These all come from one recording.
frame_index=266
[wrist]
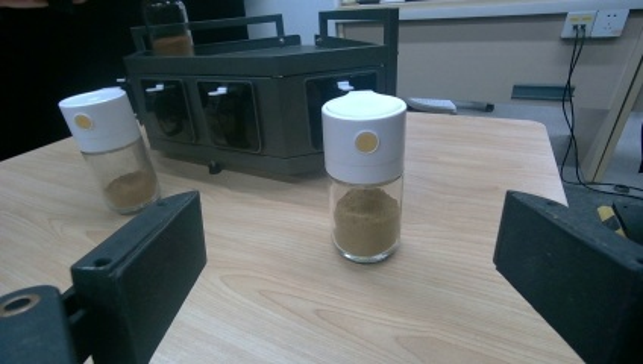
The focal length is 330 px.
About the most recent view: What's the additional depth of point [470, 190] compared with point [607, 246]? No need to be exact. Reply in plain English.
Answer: The front-to-back separation from point [607, 246] back to point [470, 190] is 0.32 m.
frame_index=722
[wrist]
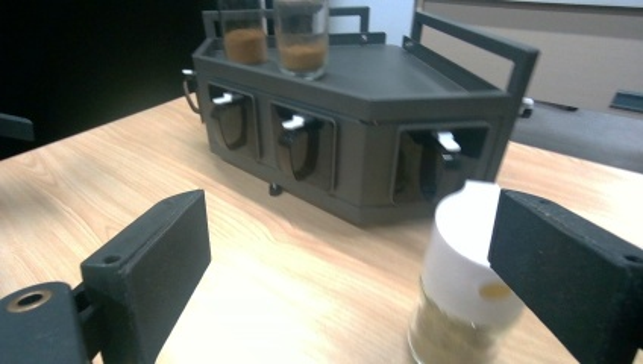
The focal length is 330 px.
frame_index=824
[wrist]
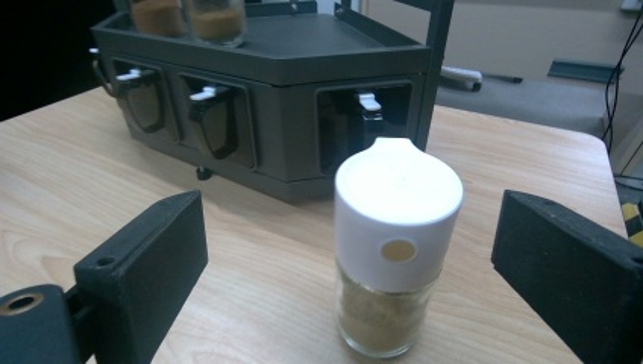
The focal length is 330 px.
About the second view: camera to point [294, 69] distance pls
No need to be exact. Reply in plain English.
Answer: Along the camera's viewing axis, point [294, 69] is 0.39 m out.
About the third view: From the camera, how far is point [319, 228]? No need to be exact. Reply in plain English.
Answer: Point [319, 228] has a depth from the camera of 0.33 m.
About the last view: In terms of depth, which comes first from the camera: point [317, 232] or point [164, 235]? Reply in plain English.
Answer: From the camera's viewpoint, the closer of point [317, 232] and point [164, 235] is point [164, 235].
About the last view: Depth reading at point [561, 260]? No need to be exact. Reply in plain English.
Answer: Along the camera's viewing axis, point [561, 260] is 0.08 m out.
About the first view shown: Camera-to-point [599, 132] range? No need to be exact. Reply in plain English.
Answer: The range from the camera to point [599, 132] is 1.46 m.
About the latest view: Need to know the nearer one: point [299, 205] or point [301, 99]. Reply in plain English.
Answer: Point [299, 205] and point [301, 99] differ in depth, and the closer of them is point [301, 99].
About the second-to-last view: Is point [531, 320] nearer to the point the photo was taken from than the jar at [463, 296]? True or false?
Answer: False
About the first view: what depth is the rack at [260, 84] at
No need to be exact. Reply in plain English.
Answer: The rack at [260, 84] sits 0.37 m from the camera.
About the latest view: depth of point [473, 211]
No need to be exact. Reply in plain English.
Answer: Point [473, 211] sits 0.35 m from the camera.
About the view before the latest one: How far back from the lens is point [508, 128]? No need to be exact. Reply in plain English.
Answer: The distance from the camera to point [508, 128] is 0.31 m.
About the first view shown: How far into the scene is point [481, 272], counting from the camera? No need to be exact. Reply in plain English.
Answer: The camera sees point [481, 272] at a depth of 0.27 m.
